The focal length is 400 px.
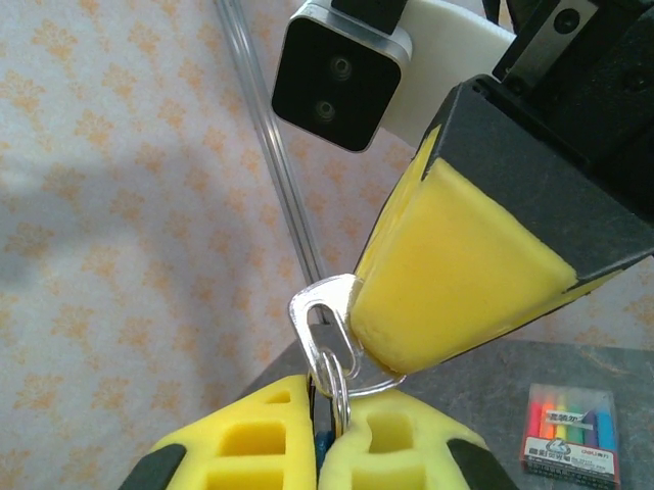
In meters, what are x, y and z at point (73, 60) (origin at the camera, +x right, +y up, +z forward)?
(-0.362, 0.270, 0.579)

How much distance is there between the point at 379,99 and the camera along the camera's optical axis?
13.9 cm

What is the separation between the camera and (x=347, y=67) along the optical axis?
0.440 ft

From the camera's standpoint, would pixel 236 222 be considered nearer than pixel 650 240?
No

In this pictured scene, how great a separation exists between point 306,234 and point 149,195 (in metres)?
0.366

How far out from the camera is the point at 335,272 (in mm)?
946

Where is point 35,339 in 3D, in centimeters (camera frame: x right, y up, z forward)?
(-38.0, -12.4, 52.8)

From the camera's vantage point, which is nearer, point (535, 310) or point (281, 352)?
point (535, 310)

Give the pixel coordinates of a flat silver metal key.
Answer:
(325, 325)

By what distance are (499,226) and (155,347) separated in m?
0.684

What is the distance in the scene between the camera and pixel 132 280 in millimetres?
635

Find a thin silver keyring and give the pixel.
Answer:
(339,393)

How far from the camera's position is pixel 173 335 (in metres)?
0.687

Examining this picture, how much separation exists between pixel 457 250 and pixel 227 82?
2.720ft

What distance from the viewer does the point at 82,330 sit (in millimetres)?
573

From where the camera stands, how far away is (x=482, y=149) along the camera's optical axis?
86 mm

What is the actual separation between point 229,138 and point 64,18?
315 mm

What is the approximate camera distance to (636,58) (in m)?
0.093

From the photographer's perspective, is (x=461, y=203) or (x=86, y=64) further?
(x=86, y=64)
